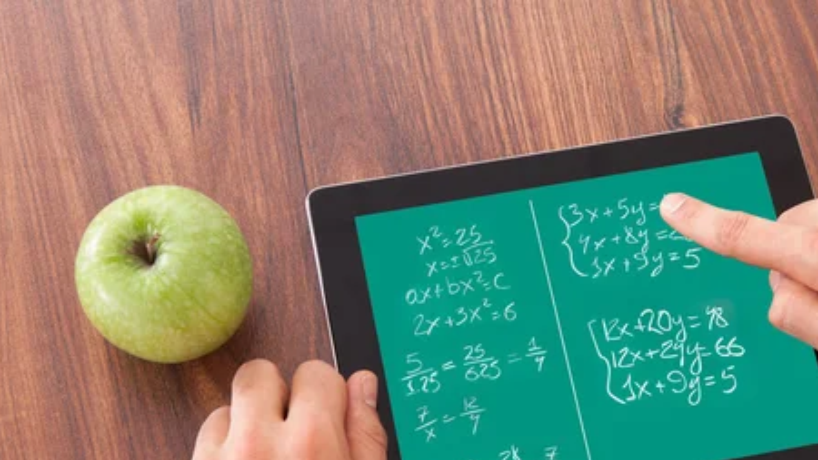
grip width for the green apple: 7.7 centimeters
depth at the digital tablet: 70.6 centimeters
